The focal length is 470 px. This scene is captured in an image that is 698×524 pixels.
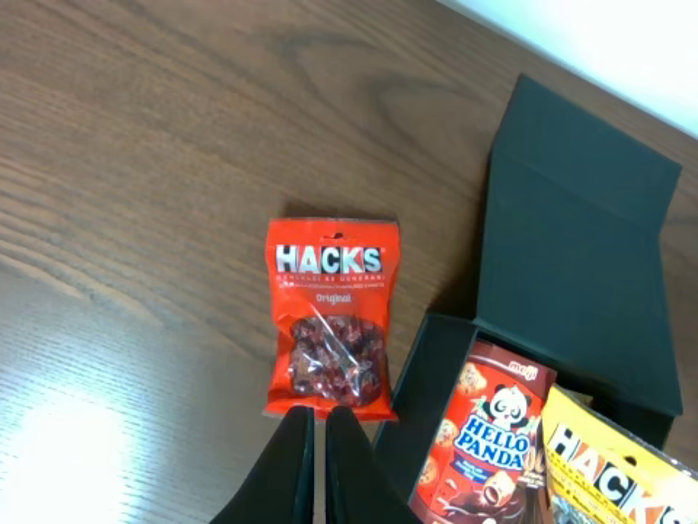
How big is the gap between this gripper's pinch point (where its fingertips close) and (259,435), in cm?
31.9

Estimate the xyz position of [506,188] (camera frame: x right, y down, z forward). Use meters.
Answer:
(0.137, -0.064, 0.423)

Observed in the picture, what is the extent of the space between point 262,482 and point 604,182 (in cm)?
49.4

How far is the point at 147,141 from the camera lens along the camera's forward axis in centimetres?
36.6

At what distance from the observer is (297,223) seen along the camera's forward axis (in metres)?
0.368

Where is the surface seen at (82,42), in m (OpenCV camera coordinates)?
(-0.209, -0.171, 0.353)

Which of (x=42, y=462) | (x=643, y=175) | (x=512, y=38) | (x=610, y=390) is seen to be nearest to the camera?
(x=42, y=462)

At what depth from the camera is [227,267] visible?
0.381 m

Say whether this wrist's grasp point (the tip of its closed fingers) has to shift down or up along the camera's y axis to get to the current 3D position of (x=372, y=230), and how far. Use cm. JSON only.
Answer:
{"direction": "up", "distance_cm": 6.0}

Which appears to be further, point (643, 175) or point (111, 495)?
point (643, 175)

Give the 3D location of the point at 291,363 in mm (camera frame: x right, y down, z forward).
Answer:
(-45, 79, 366)

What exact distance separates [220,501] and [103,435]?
0.352 ft

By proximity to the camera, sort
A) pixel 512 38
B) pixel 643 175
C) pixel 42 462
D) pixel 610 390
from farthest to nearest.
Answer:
pixel 643 175 > pixel 512 38 > pixel 610 390 > pixel 42 462

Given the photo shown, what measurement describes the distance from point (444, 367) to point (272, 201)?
191 mm

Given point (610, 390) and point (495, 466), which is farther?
point (610, 390)

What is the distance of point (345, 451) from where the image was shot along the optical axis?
0.072 metres

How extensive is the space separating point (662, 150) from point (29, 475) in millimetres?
641

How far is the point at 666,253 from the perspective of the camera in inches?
19.48

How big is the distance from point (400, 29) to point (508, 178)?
0.163 metres

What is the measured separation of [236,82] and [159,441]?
11.73 inches

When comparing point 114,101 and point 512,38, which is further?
point 512,38

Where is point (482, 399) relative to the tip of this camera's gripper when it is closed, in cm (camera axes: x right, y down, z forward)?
(10.2, 6.4, 24.9)

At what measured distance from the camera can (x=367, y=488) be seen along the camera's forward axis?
62 mm

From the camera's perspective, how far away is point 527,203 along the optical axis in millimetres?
426

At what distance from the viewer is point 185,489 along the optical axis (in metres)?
0.370

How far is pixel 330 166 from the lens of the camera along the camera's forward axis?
40.5cm

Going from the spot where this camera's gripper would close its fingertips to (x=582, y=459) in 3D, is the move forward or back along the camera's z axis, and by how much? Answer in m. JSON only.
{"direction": "forward", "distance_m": 0.225}
